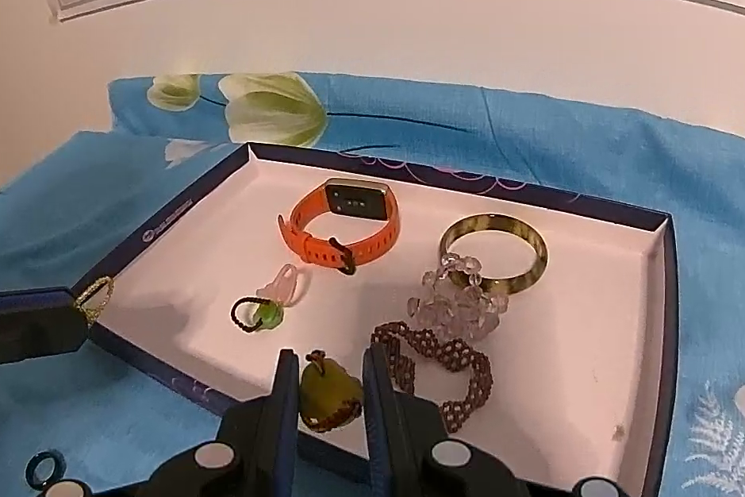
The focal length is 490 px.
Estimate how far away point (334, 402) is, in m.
0.116
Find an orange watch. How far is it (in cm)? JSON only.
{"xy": [345, 223], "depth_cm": 30.7}
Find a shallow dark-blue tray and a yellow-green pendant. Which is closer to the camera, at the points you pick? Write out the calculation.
Shallow dark-blue tray: pixel (662, 354), depth ≈ 17.2 cm
Yellow-green pendant: pixel (329, 394), depth ≈ 11.7 cm
Compare the depths: 11.7 < 17.2
Closer: yellow-green pendant
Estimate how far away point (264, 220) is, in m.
0.326
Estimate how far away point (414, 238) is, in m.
0.285
